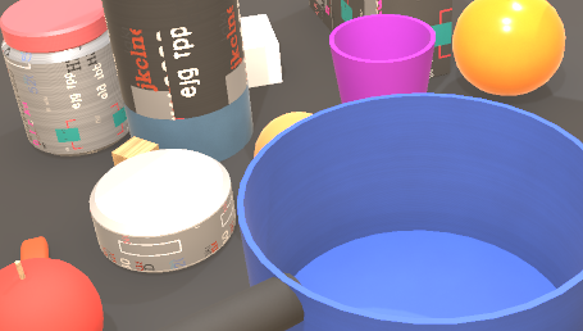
Input: What's the depth to the pot at (390, 246) (cm)? Just the number.
Output: 49.7
Input: The can at (163, 211) further away than the block at (260, 51)? Yes or no?
Output: No
Input: Are the camera and the jar at (64, 72) separated by more than 100 centimetres? Yes or no?
Output: No
